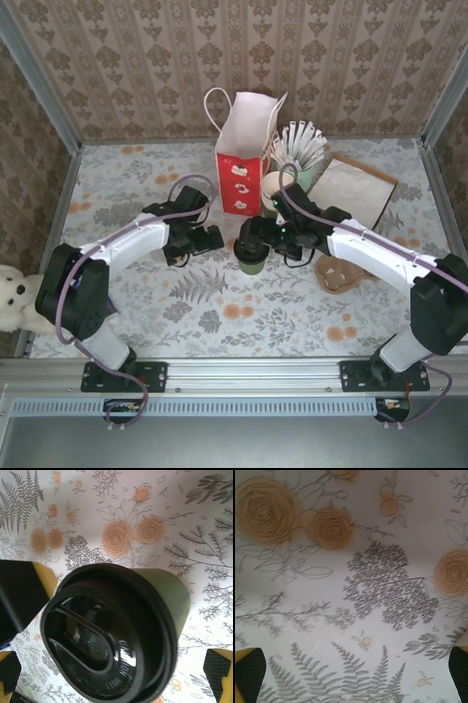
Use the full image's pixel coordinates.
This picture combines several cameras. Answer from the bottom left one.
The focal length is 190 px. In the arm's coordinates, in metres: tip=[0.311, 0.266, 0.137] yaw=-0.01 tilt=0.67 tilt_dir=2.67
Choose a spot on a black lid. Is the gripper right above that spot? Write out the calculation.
Black lid: at (108, 640)
Spot straight below the gripper: (115, 656)
Gap right in the picture ≈ -0.004 m
Gap up in the picture ≈ 0.008 m
Picture right, in the arm's axes = (cos(yaw), sin(yaw)) = (cos(-0.01), sin(-0.01)) = (1.000, -0.010)
Picture up, in the arm's axes = (-sin(yaw), cos(yaw)) = (0.010, 1.000)
Move = gap right * picture right + gap up * picture up = -0.004 * (1.000, -0.010) + 0.008 * (0.010, 1.000) = (-0.004, 0.008) m
Goal = tip + move = (0.311, 0.266) + (-0.004, 0.008) = (0.307, 0.274) m
Length of the move = sqrt((-0.004)^2 + 0.008^2) = 0.009 m
Lined up (within 0.02 m)? 0.009 < 0.02, so yes
